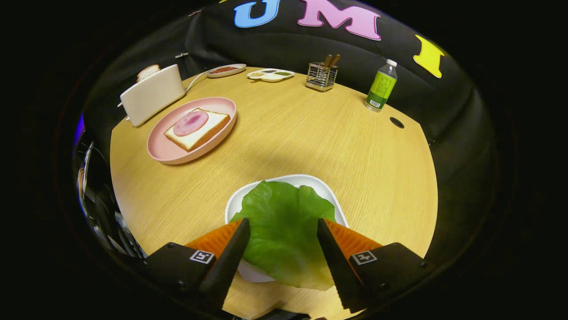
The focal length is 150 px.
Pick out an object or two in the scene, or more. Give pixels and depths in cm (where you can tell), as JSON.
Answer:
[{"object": "round pink plate", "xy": [163, 151], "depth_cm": 19.5}, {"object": "white toaster", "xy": [153, 94]}, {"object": "white rounded-square tray", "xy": [319, 182], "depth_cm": 17.6}, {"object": "tan crust", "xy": [209, 136], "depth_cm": 20.7}]

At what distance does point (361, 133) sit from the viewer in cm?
26.8

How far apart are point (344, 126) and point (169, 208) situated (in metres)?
0.347

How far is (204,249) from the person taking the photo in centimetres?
7.8

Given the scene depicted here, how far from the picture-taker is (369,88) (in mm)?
455

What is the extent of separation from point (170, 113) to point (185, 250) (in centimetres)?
32.8

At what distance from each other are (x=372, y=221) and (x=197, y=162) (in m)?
0.271

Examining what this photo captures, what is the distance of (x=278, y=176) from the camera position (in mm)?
192

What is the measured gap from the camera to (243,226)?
12.1 centimetres

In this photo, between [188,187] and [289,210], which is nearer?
[289,210]

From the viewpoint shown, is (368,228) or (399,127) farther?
(399,127)

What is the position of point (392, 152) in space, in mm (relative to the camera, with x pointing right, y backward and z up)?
(213, -243, 32)

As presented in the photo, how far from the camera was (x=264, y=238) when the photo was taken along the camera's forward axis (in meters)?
0.128

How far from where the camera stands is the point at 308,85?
0.382 meters

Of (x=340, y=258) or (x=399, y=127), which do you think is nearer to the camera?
(x=340, y=258)

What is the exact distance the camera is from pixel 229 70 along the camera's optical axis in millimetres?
475

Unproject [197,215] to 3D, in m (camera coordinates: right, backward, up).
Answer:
(-0.112, -0.146, -0.070)

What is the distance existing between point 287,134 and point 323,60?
513 millimetres
